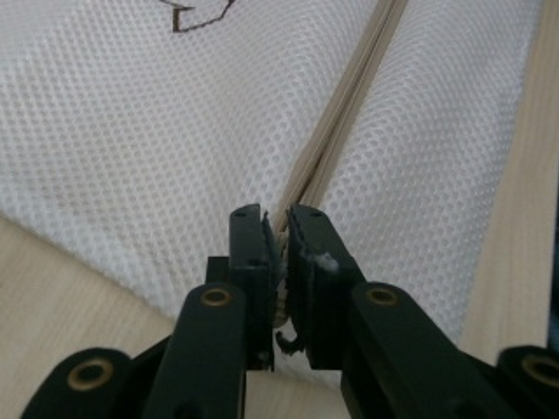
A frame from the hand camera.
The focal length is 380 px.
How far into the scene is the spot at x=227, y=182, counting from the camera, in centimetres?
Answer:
14.3
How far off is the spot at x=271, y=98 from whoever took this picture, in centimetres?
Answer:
16.4
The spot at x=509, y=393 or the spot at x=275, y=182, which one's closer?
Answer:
spot at x=509, y=393
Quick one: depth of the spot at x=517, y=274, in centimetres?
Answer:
15.9
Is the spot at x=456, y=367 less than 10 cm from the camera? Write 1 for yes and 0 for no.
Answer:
1
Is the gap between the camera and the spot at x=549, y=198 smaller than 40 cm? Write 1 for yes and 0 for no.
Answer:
1
